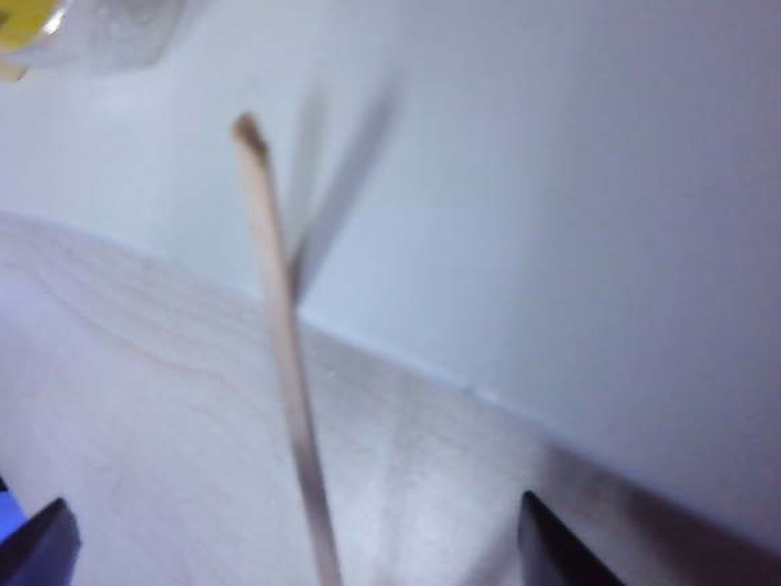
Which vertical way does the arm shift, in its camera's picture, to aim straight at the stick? That's a move up.
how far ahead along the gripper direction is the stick 3 cm.
